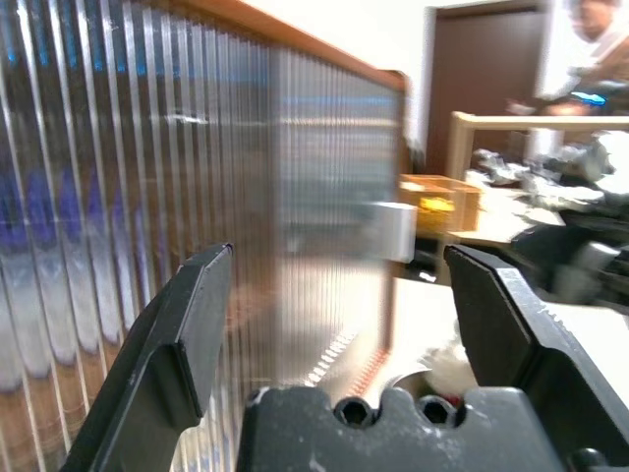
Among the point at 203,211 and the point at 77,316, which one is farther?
the point at 203,211

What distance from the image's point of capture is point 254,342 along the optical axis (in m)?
0.24

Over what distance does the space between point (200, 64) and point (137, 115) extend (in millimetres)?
44

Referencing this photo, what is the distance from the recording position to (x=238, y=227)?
222 millimetres

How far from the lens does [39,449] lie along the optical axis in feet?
0.46

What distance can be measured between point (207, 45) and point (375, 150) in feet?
0.75

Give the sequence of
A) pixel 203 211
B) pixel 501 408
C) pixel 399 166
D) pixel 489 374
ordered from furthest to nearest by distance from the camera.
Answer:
pixel 399 166 → pixel 203 211 → pixel 489 374 → pixel 501 408

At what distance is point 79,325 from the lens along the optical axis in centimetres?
14.8

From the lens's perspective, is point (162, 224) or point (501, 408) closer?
point (501, 408)

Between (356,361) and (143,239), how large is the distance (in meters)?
0.29

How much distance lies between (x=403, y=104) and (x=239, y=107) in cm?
27.9

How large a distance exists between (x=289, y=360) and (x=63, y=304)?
0.17 m

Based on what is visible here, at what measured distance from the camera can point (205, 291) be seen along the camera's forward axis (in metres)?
0.09

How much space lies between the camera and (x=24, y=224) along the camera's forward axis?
0.13 m

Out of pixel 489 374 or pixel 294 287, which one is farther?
pixel 294 287

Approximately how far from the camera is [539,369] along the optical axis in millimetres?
70

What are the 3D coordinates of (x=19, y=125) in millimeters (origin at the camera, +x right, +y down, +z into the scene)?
(-95, -36, 122)

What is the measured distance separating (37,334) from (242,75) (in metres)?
0.15

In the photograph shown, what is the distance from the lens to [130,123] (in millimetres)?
156

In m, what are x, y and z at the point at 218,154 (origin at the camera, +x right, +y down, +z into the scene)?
(-0.050, -0.043, 0.202)

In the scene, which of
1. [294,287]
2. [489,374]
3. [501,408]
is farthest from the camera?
[294,287]

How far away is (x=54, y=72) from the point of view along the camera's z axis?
0.13 m

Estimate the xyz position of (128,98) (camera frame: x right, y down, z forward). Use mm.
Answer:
(-75, -56, 153)
